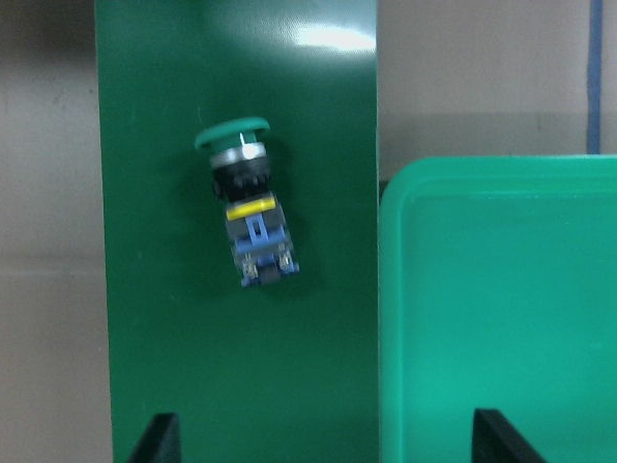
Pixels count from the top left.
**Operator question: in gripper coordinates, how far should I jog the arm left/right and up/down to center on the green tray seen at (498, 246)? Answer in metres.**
The gripper should go 0.14 metres right and 0.04 metres up.

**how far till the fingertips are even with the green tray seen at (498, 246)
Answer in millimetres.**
About 185 millimetres, forward only.

